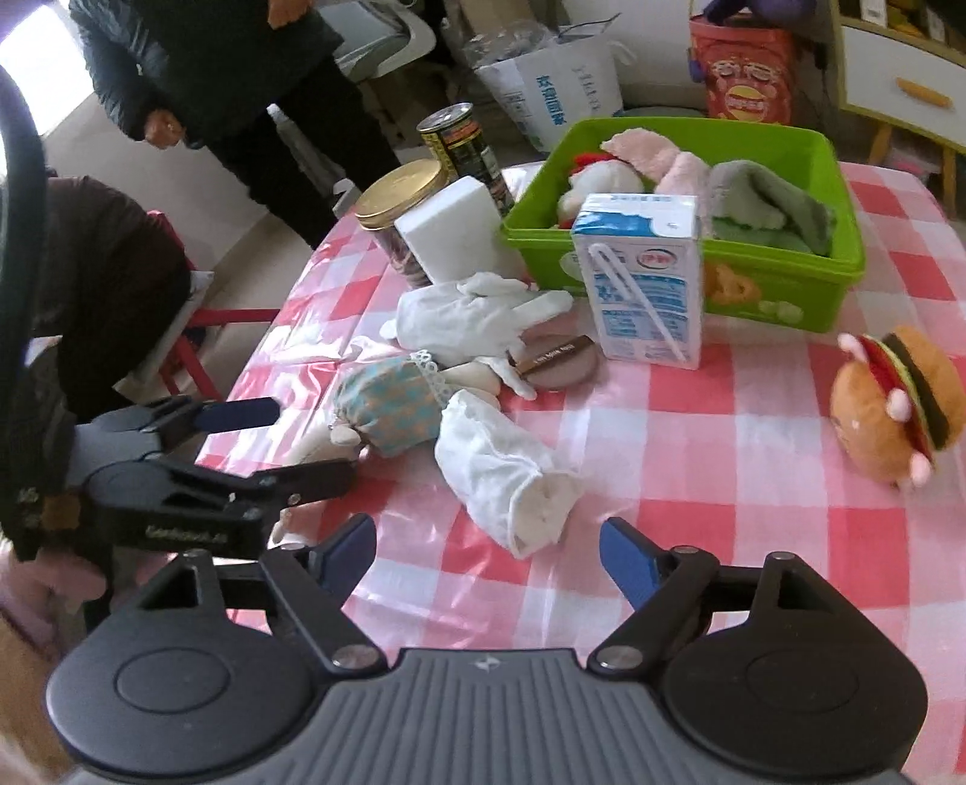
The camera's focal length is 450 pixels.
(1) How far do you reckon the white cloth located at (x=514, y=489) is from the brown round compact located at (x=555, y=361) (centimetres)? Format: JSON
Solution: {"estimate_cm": 10.9}
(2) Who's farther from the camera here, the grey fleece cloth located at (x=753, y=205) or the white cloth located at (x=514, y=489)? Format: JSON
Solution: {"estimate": "grey fleece cloth"}
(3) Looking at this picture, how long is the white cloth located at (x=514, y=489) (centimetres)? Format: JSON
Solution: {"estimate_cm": 8.6}
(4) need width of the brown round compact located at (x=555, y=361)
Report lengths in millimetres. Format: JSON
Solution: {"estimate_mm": 54}
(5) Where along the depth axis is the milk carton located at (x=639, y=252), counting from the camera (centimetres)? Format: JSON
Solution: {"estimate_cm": 20.3}
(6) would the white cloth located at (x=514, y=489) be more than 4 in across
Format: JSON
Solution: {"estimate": false}
